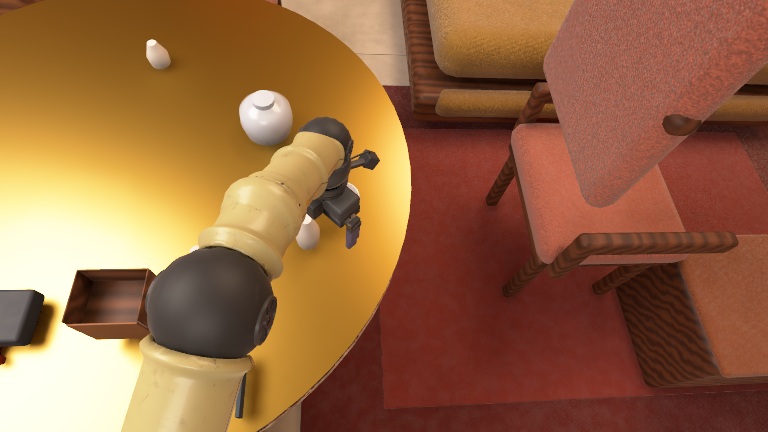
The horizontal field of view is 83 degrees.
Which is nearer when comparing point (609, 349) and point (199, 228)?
point (199, 228)

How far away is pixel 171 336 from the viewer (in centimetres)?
32.2

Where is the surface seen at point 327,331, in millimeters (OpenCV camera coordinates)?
(-125, 256, 968)

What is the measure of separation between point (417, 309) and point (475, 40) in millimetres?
1162

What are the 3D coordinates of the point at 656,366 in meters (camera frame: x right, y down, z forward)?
(1.024, 0.566, 1.640)

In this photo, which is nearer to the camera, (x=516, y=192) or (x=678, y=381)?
(x=678, y=381)

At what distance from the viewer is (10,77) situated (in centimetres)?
123.0

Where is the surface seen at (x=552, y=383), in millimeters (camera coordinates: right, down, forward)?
(648, 644, 1678)

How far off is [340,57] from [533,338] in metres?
1.294

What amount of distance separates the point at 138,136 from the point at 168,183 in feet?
0.594

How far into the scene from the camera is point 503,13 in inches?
75.88

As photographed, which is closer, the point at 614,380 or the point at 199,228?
the point at 199,228

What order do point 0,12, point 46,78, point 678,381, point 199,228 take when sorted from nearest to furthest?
point 199,228 < point 46,78 < point 678,381 < point 0,12

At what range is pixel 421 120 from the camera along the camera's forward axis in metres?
2.135

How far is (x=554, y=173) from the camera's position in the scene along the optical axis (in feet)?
4.948

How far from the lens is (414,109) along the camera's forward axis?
2.099 m

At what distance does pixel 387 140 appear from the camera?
123.3 cm

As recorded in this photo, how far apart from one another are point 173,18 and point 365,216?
3.061ft

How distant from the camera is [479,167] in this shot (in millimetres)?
2136

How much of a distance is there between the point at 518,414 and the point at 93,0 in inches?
80.16

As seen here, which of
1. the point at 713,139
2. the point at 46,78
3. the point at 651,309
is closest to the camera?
the point at 46,78

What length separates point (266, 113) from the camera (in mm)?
1118

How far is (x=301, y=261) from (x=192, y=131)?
495 mm
